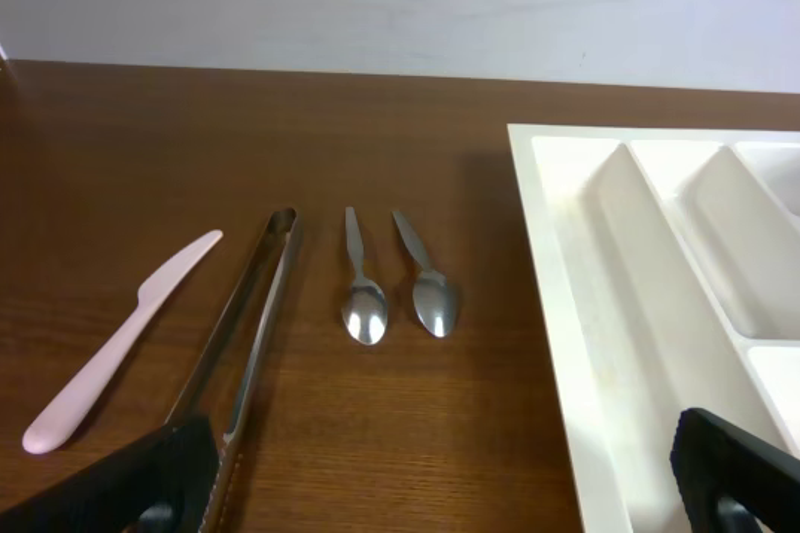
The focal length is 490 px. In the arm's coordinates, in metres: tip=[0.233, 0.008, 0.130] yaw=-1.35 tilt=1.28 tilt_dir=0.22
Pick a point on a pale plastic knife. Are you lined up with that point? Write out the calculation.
Pale plastic knife: at (54, 426)
Spot straight below the gripper: below the image
Gap right in the image ≈ -0.191 m
Gap up in the image ≈ 0.073 m
Image right, in the arm's axes = (cos(yaw), sin(yaw)) = (cos(-1.35), sin(-1.35)) = (0.219, -0.976)
Image up, in the arm's axes = (-sin(yaw), cos(yaw)) = (0.976, 0.219)
Move = gap right × image right + gap up × image up = -0.191 × (0.219, -0.976) + 0.073 × (0.976, 0.219) = (0.029, 0.202) m
Goal = tip + move = (0.233, 0.008) + (0.029, 0.202) = (0.262, 0.210) m
Distance to move = √(0.029² + 0.202²) = 0.204 m
Lined up (within 0.02 m)? 0.204 ≥ 0.02, so no
